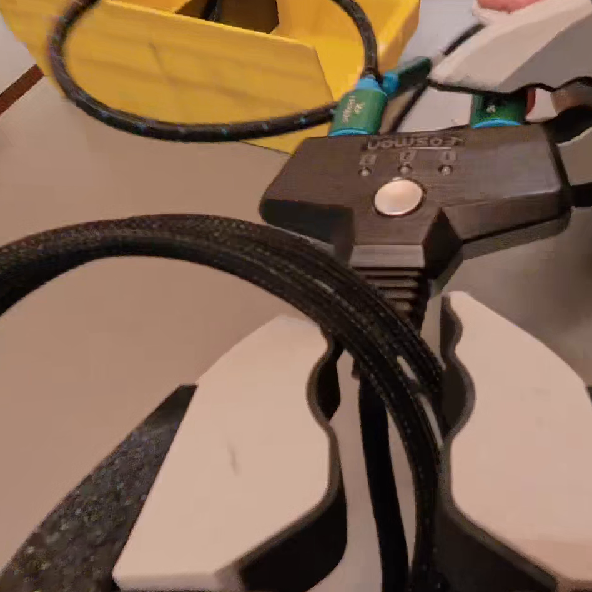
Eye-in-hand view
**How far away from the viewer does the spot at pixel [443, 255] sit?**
13.6 cm

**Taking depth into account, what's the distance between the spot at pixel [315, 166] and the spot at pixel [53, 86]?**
45.9 cm

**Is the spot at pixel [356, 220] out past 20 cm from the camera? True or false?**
false

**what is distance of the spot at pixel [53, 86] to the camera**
54.3 cm

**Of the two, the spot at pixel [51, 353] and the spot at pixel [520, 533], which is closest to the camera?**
the spot at pixel [520, 533]

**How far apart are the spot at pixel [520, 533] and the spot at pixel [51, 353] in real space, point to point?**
34.0 cm

